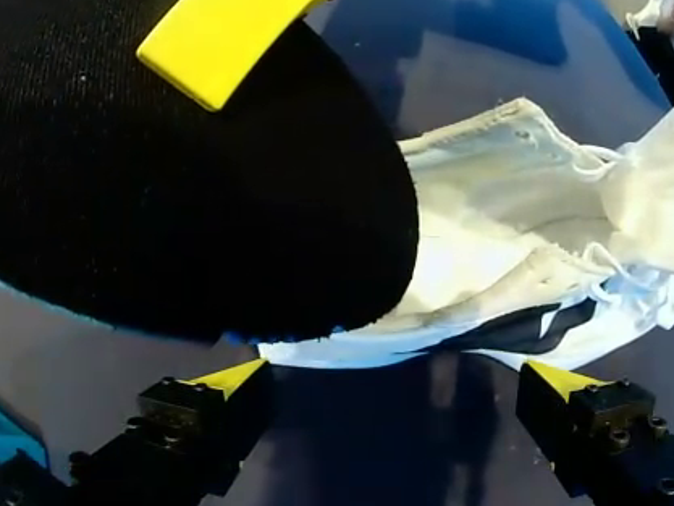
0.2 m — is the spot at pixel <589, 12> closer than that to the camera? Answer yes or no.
no
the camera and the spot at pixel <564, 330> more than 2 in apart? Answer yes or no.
yes
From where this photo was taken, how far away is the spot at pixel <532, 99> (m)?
0.244 m
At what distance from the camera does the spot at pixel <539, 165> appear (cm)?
10.8 cm
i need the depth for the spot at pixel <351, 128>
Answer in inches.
3.2 in
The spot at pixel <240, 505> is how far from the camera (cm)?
15.8 cm
